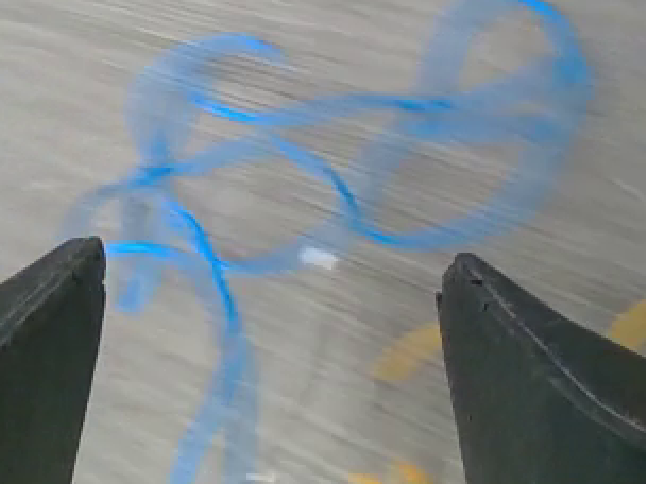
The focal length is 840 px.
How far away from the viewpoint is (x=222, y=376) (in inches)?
9.52

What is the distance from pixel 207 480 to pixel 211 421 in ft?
0.055

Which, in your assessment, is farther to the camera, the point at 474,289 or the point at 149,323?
the point at 149,323

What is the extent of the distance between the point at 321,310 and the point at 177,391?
5.5cm

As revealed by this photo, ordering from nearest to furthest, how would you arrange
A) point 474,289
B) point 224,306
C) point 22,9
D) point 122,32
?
point 474,289
point 224,306
point 122,32
point 22,9

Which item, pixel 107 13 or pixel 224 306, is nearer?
pixel 224 306

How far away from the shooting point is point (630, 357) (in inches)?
3.89

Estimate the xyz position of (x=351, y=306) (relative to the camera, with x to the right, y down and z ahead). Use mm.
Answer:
(7, 17, 223)

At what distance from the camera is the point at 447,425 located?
209mm

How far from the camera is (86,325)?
139 mm

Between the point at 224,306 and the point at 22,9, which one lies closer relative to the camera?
the point at 224,306

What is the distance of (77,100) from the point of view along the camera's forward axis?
0.277 metres

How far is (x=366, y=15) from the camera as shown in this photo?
0.225 meters

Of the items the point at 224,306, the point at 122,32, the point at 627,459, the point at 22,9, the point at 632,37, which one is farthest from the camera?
the point at 22,9

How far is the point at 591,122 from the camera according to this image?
0.195 m

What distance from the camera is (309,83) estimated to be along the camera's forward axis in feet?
0.763

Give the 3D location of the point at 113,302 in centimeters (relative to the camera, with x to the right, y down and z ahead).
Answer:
(-6.7, 1.9, 26.4)

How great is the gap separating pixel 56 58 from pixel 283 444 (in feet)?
0.506

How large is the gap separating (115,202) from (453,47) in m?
0.120

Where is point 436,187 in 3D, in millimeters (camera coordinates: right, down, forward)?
(29, -14, 213)

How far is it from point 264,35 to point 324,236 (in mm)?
63

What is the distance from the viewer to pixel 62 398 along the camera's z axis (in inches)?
4.99
